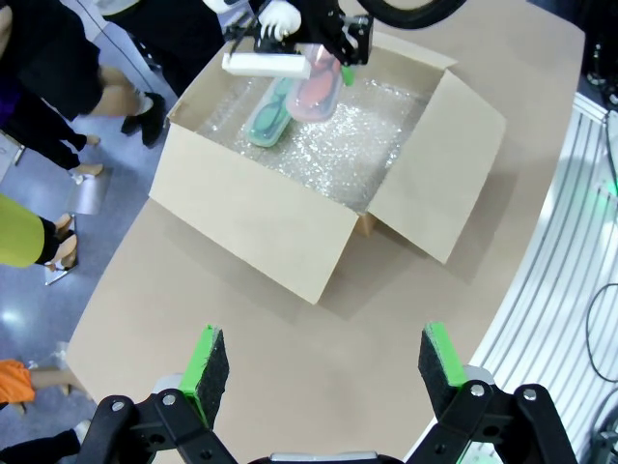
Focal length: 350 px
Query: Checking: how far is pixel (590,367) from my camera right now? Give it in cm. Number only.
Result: 47.5
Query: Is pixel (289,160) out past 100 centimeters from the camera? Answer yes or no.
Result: No
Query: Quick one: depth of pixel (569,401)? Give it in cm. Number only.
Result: 46.9
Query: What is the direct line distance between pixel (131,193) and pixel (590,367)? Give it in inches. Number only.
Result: 81.7
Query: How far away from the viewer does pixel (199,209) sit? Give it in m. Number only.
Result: 0.503
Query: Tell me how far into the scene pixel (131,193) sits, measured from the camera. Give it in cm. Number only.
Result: 179.0
